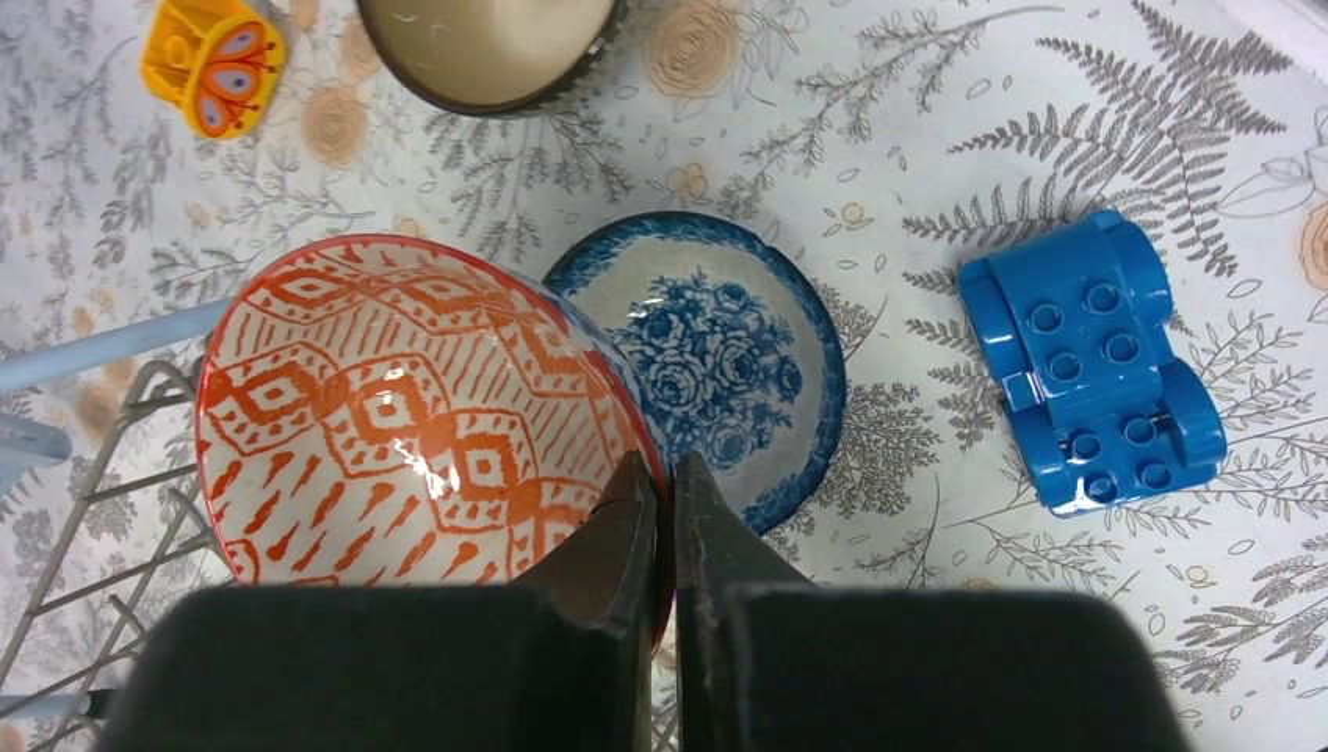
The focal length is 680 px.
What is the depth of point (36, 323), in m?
0.429
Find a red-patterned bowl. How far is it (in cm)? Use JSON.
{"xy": [407, 400], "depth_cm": 18.2}
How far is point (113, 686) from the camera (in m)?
0.463
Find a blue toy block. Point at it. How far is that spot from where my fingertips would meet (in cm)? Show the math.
Where the fingertips would meet: pixel (666, 467), depth ≈ 14.9 cm
Blue toy block: pixel (1097, 368), depth ≈ 20.8 cm
Forward = object depth − fingertip depth = 20.8 − 14.9 = 5.9 cm
Right of the fingertips ≈ 13.3 cm
Down from the fingertips ≈ -2.3 cm
Distance = √(forward² + right² + down²) = √(5.9² + 13.3² + (-2.3)²) = 14.7 cm
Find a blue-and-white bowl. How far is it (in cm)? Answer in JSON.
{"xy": [736, 353], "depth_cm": 26.7}
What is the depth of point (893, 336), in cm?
26.0
